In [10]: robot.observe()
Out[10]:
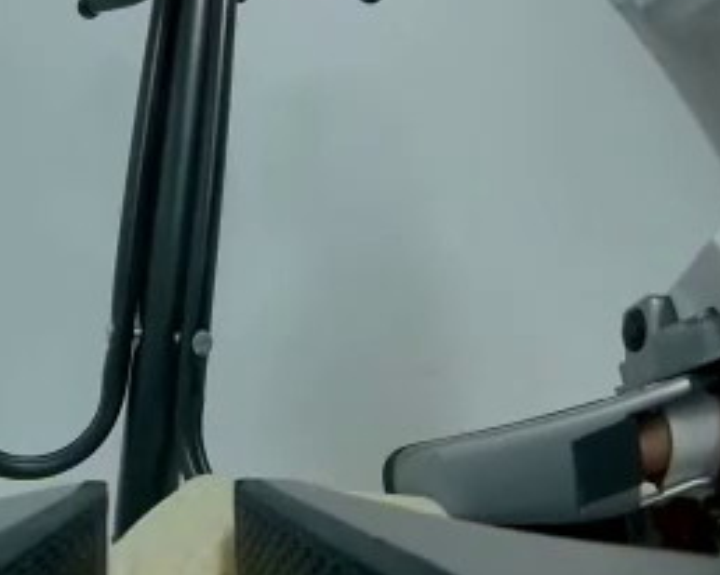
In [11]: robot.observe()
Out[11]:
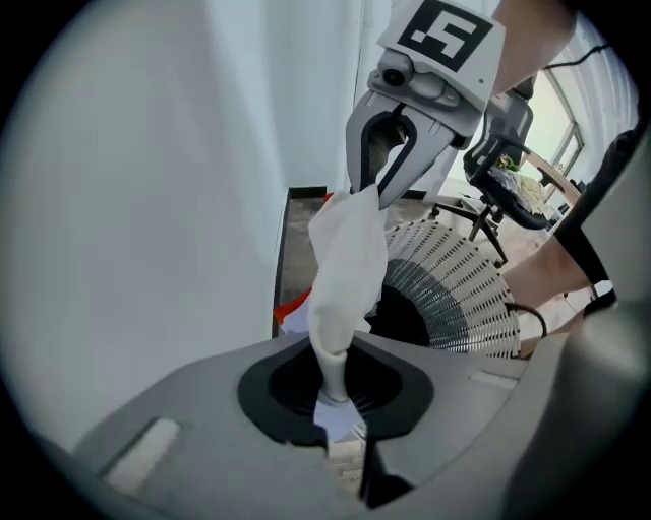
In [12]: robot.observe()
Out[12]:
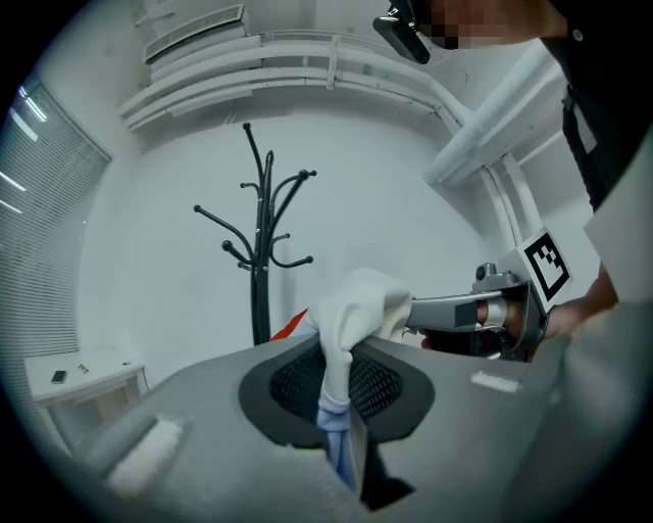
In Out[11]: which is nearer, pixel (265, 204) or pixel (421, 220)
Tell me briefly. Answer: Comparing pixel (265, 204) and pixel (421, 220), the smaller distance from the camera belongs to pixel (421, 220).
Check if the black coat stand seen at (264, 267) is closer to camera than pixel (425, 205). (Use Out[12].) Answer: Yes
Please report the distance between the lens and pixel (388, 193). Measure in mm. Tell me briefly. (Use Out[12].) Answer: Pixel (388, 193) is at a depth of 931 mm.
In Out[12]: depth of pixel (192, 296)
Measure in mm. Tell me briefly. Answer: The estimated depth of pixel (192, 296) from the camera is 671 mm.
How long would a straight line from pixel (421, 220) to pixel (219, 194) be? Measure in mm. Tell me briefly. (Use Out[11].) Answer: Measured in 3D, the distance from pixel (421, 220) to pixel (219, 194) is 420 mm.
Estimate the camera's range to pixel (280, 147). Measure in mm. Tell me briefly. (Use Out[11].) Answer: Pixel (280, 147) is at a depth of 705 mm.
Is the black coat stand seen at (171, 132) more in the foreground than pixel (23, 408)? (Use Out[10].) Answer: Yes
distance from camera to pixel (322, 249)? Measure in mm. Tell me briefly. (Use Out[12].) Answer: The distance between the lens and pixel (322, 249) is 805 mm.
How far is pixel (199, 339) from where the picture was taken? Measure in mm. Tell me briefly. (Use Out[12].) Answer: The z-distance from the camera to pixel (199, 339) is 630 mm.
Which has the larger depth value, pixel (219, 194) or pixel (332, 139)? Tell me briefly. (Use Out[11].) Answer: Of pixel (219, 194) and pixel (332, 139), the one with the larger depth is pixel (332, 139).
